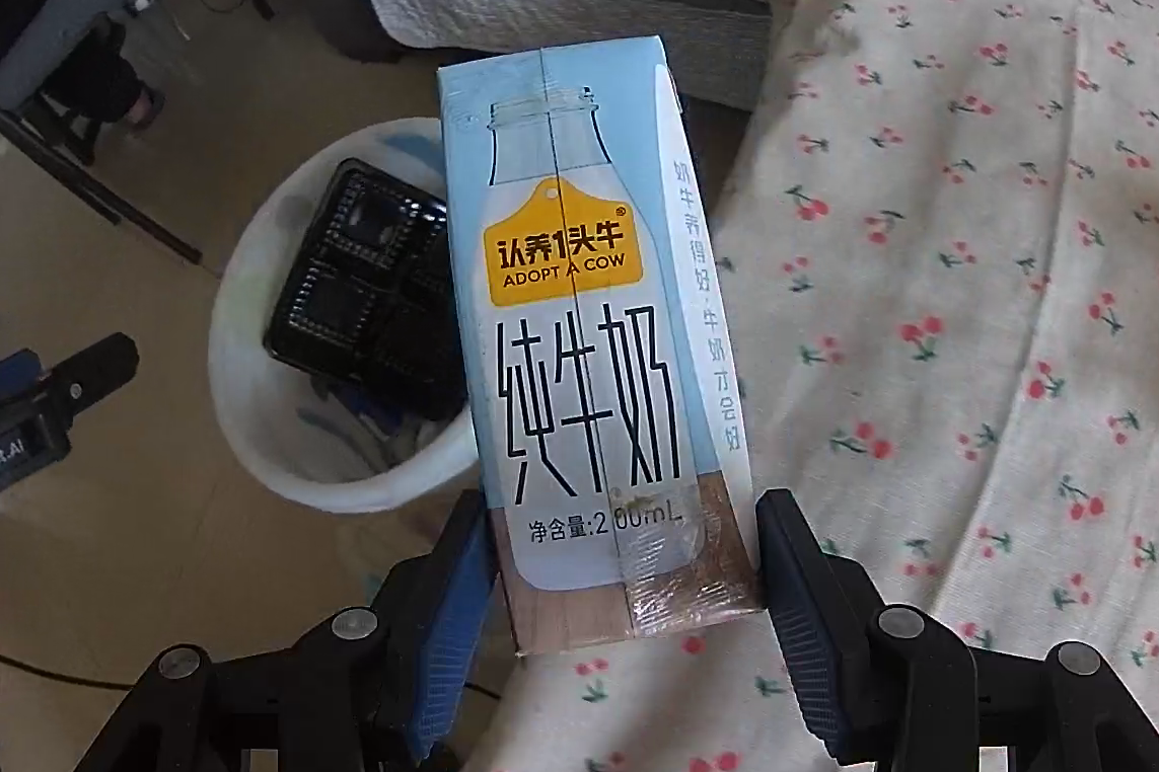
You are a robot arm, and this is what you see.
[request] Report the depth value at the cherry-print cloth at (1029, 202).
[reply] 19.6 cm.
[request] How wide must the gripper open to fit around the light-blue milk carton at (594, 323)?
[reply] 4.6 cm.
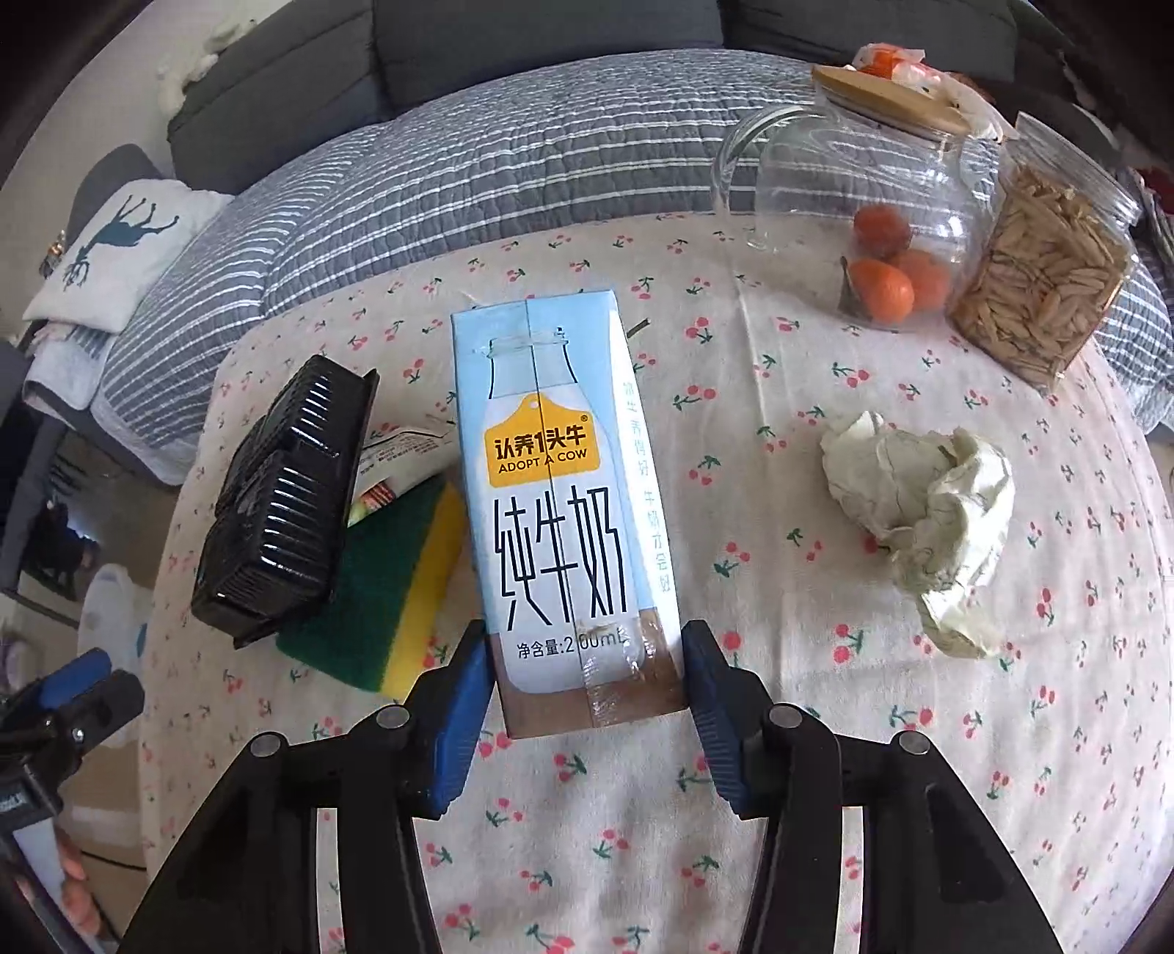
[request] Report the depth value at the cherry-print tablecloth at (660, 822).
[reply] 12.7 cm.
